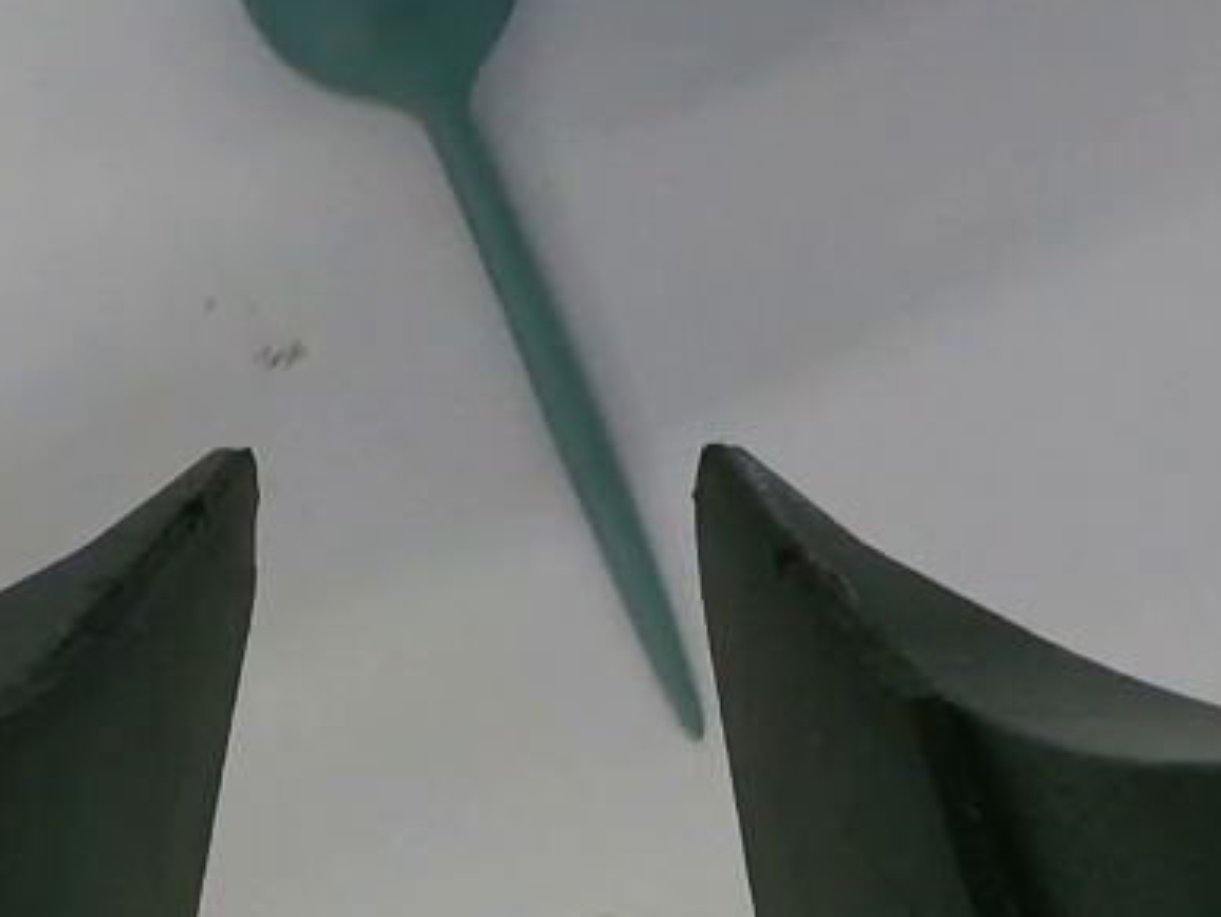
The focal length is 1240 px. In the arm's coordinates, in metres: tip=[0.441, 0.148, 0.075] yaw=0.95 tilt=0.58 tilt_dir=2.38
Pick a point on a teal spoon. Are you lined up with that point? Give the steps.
Teal spoon: at (489, 236)
Where the gripper would land: (446, 332)
Offset right in the image ≈ 0.008 m
Offset up in the image ≈ 0.017 m
Image right, in the arm's axes = (cos(yaw), sin(yaw)) = (cos(0.95), sin(0.95)) = (0.582, 0.813)
Image up, in the arm's axes = (-sin(yaw), cos(yaw)) = (-0.813, 0.582)
Move = offset right × image right + offset up × image up = 0.008 × (0.582, 0.813) + 0.017 × (-0.813, 0.582) = (-0.009, 0.016) m
New position = tip + move = (0.441, 0.148) + (-0.009, 0.016) = (0.432, 0.164) m
Distance to move = √((-0.009)² + 0.016²) = 0.018 m
Lined up (within 0.02 m)? 0.018 < 0.02, so yes
